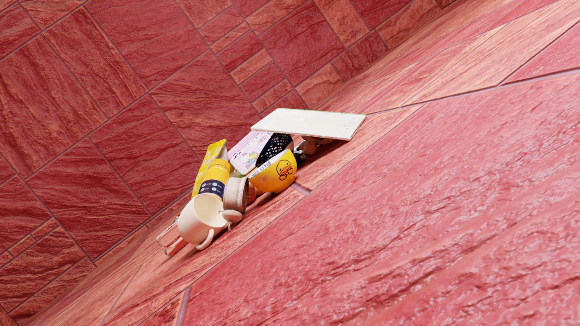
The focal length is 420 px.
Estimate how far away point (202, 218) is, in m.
0.917
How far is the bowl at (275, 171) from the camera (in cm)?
95.6
